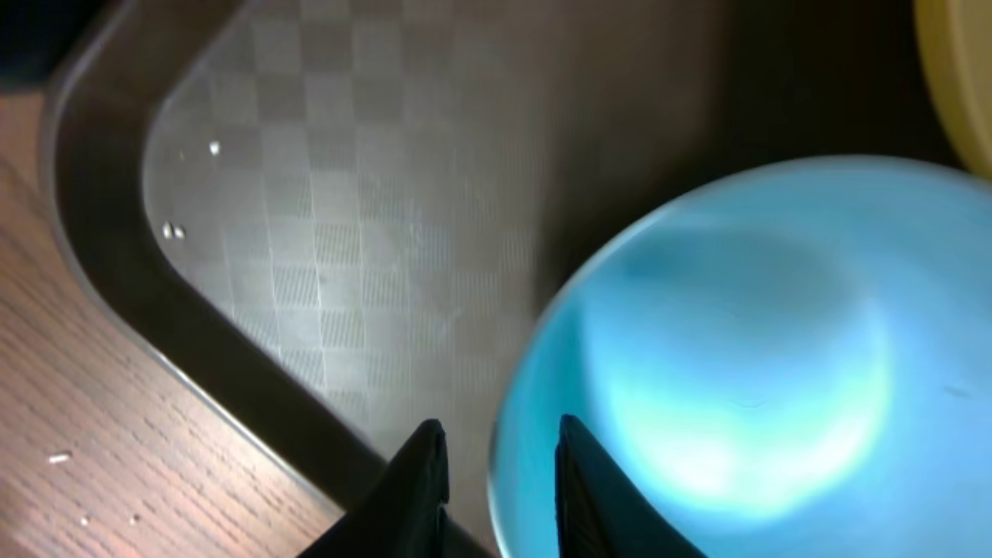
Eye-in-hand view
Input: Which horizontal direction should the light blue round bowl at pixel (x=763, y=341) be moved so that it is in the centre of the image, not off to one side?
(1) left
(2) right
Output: (1)
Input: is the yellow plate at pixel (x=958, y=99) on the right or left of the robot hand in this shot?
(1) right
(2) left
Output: (1)
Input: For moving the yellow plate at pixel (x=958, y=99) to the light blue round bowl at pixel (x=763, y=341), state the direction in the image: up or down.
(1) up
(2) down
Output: (2)
